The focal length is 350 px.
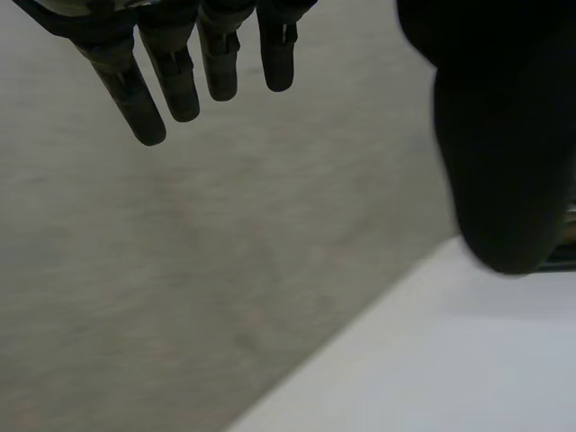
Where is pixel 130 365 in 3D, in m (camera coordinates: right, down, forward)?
(-0.242, 0.224, 0.534)

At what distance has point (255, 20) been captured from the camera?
768 mm

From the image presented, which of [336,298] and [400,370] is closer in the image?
[400,370]

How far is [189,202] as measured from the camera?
624 mm

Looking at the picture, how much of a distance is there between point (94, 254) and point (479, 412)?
0.55 metres

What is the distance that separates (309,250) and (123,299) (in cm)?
35.4

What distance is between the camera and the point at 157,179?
603 millimetres

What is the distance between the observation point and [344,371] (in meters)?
0.57

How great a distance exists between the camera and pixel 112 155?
575 mm

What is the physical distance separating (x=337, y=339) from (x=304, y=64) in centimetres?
61.1

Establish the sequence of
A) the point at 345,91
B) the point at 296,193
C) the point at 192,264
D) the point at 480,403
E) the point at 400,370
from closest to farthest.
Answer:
1. the point at 480,403
2. the point at 400,370
3. the point at 192,264
4. the point at 296,193
5. the point at 345,91

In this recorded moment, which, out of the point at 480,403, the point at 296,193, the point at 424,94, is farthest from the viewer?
the point at 424,94

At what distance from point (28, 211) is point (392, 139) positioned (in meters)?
0.79

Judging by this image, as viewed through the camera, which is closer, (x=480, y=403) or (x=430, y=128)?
(x=480, y=403)

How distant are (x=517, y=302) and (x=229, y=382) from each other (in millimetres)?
475

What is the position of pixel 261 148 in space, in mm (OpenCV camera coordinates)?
(-56, -144, 716)

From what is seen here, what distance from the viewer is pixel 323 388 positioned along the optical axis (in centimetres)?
55.7

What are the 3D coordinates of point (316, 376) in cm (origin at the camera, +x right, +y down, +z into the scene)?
(4.7, 27.0, 60.2)

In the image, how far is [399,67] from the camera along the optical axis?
98.2 centimetres

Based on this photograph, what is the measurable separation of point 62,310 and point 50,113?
301mm

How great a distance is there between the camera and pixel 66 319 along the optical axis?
0.50 m

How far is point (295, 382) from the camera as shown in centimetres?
61.8

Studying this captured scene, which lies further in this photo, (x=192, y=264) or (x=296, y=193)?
(x=296, y=193)
